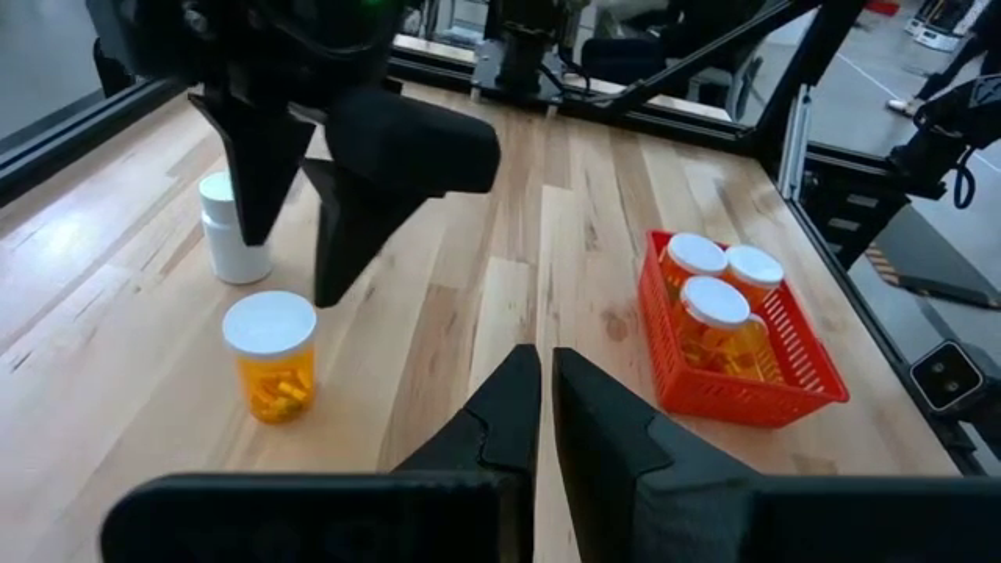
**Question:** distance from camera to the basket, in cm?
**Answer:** 32.8 cm.

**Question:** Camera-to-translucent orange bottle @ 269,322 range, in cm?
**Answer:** 25.9 cm.

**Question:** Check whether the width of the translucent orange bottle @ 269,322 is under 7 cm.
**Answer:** Yes.

